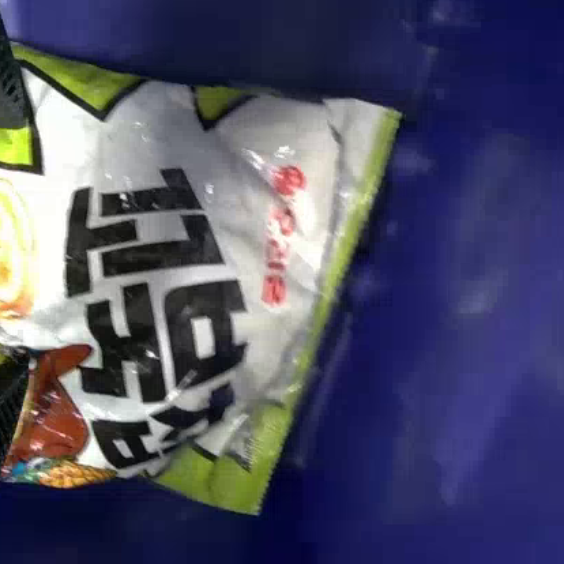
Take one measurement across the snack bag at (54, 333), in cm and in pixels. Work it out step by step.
Real size: about 13.8 cm
Endpoints: (31, 481), (96, 67)
Size in pixels = sqrt((96 - 31)^2 + (481 - 67)^2) = 419 px
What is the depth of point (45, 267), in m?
0.158
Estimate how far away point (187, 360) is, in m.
0.165
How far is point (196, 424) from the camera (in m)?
0.181
